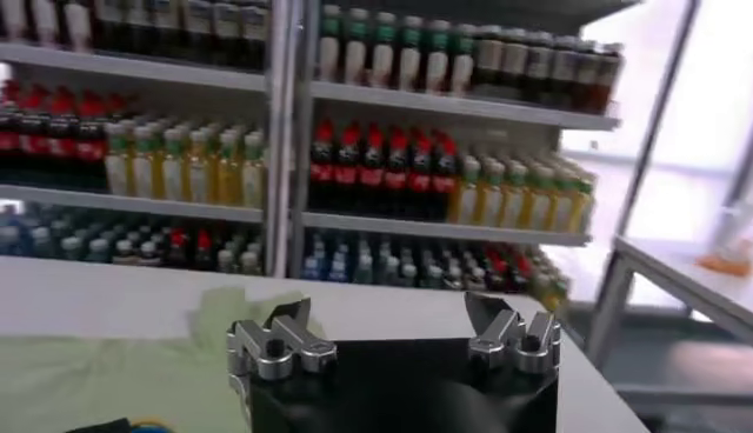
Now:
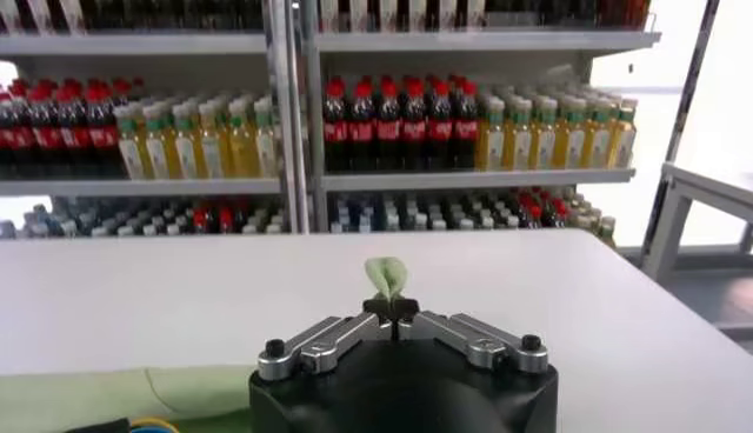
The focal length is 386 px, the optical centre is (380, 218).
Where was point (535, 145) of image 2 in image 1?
[504, 205]
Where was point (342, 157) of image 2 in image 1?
[325, 196]
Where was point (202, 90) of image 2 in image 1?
[196, 116]
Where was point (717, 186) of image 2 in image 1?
[656, 265]
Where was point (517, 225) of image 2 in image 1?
[481, 276]
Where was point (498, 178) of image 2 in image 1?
[467, 231]
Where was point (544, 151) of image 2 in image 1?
[511, 211]
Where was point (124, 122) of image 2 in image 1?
[114, 139]
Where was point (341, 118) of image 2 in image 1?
[328, 160]
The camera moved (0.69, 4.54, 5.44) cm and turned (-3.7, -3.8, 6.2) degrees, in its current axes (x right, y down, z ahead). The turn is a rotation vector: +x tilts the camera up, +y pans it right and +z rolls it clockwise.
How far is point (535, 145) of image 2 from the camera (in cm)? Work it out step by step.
In image 1: (504, 205)
Lens distortion: small
Corrected for the turn = (504, 205) rotated by (3.7, 3.8, -6.2) degrees = (530, 164)
Shift in y = 164 - 145 = 19 px
Pixels from centre = 164 - 218 = -54 px
Depth = (focal length * move down - pixels from centre * move ahead) / shift = (386 * 4.54 - (-54) * 5.44) / 19 = (1752.44 - (-293.76)) / 19 = 2046.2 / 19 = 107.7 cm
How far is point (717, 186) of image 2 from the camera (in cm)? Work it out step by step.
In image 1: (656, 265)
Lens distortion: small
Corrected for the turn = (656, 265) rotated by (3.7, 3.8, -6.2) degrees = (698, 209)
Shift in y = 209 - 186 = 23 px
Pixels from centre = 209 - 218 = -9 px
Depth = (focal length * move down - pixels from centre * move ahead) / shift = (386 * 4.54 - (-9) * 5.44) / 23 = (1752.44 - (-48.96)) / 23 = 1801.4 / 23 = 78.3 cm
